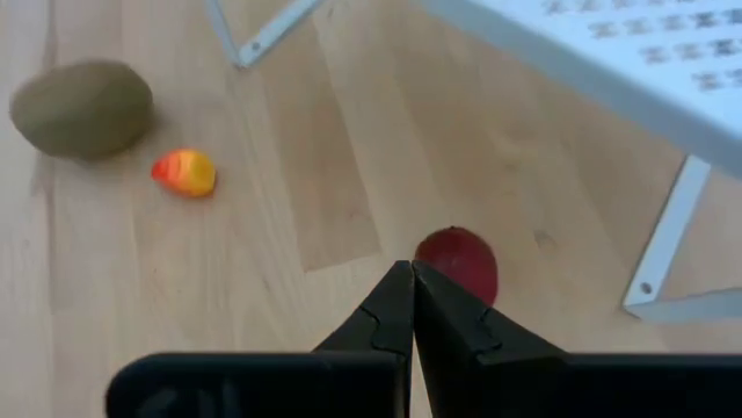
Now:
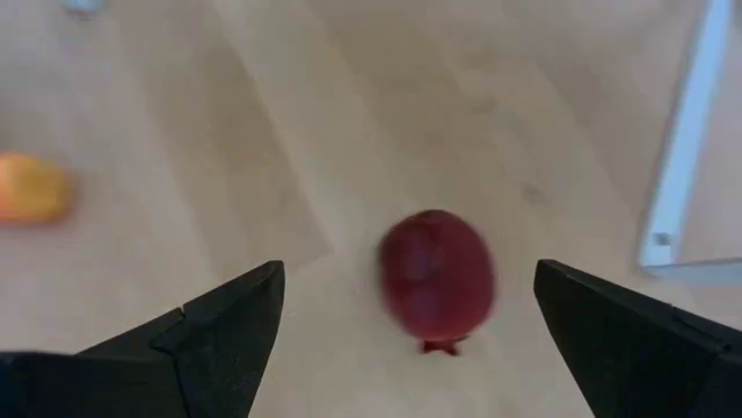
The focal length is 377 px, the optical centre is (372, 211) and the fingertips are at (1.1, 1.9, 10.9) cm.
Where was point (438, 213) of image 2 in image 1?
[463, 229]
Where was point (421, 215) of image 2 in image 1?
[451, 228]
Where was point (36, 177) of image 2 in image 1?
[205, 168]
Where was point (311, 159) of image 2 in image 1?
[378, 182]
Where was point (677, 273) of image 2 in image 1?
[652, 313]
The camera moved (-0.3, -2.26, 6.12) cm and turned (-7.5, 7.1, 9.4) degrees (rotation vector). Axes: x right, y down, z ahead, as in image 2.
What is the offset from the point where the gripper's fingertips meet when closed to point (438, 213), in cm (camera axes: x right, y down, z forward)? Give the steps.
In image 1: (463, 229)
Lens distortion: small
Without the rotation = (463, 229) rotated by (7.5, -7.1, -9.4) degrees = (413, 169)
Disparity in y = 169 − 213 = -44 px
Pixels from centre = 169 − 211 = -42 px
Depth = (focal length × move down − pixels from centre × move ahead) / disparity = (377 × (-2.26) − (-42) × 6.12) / (-44) = (-852.02 − (-257.04)) / (-44) = -594.98 / (-44) = 13.5 cm
Right of the camera = (x − centre x) × depth / focal length = (438 − 372) × 13.5 / 377 = 2.4 cm
Down from the camera = (y − centre y) × depth / focal length = (213 − 211) × 13.5 / 377 = 0.1 cm
From the fingertips = (right, down, depth) − fingertips = (2.4, 0.1, 13.5) − (1.1, 1.9, 10.9) = (1.3, -1.8, 2.6) cm
Would closing now pinch that exact spot? no
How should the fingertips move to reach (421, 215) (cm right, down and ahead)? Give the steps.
In image 1: (451, 228)
Lens distortion: small
Without the rotation = (451, 228) rotated by (7.5, -7.1, -9.4) degrees = (401, 170)
Disparity in y = 170 − 215 = -45 px
Pixels from centre = 170 − 211 = -41 px
Depth = (focal length × move down − pixels from centre × move ahead) / disparity = (377 × (-2.26) − (-41) × 6.12) / (-45) = (-852.02 − (-250.92)) / (-45) = -601.1 / (-45) = 13.4 cm
Right of the camera = (x − centre x) × depth / focal length = (421 − 372) × 13.4 / 377 = 1.7 cm
Down from the camera = (y − centre y) × depth / focal length = (215 − 211) × 13.4 / 377 = 0.1 cm
From the fingertips = (right, down, depth) − fingertips = (1.7, 0.1, 13.4) − (1.1, 1.9, 10.9) = (0.6, -1.8, 2.5) cm
Would closing now pinch that exact spot? no
